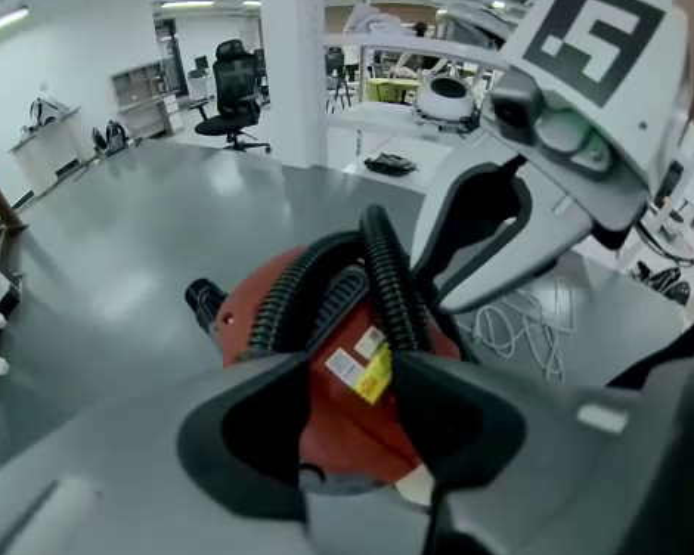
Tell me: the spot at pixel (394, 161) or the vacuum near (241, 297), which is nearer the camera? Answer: vacuum near (241, 297)
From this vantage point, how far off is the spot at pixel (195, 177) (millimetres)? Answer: 1224
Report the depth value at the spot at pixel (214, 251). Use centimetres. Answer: 85
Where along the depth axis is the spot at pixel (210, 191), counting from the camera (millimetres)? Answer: 1119
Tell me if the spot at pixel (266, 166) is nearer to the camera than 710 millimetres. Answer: No
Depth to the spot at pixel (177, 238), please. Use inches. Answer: 35
